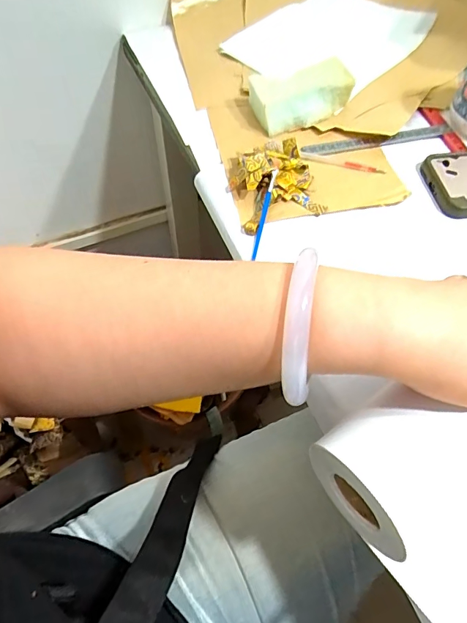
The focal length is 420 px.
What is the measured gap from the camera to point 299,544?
0.37 metres

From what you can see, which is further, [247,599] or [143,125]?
[143,125]

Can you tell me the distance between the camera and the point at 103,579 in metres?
0.30

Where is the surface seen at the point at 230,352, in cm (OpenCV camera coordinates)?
(-0.1, 2.1, 21.0)

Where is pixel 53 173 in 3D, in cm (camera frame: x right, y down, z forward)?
(-29.7, -22.7, 68.9)

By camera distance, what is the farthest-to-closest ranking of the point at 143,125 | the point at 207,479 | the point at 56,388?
the point at 143,125 → the point at 207,479 → the point at 56,388

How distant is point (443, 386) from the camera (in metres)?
0.20

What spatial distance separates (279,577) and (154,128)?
61.5cm

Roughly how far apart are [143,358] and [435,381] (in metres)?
0.14

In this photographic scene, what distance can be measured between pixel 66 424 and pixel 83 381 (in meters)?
0.49

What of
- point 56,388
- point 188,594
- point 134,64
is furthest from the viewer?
point 134,64

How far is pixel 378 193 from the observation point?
1.325ft

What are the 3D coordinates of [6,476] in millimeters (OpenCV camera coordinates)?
(-313, 228, 578)

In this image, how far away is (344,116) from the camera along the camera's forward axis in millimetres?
459

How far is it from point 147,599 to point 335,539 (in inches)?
6.99

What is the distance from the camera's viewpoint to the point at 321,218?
1.277ft

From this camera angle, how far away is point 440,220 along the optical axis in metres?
0.39

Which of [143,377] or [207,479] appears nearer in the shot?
[143,377]

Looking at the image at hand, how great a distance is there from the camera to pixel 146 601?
277 millimetres

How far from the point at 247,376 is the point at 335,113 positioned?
361mm

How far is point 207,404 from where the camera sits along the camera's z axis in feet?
2.44

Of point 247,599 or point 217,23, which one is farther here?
point 217,23

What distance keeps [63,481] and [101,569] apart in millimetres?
151
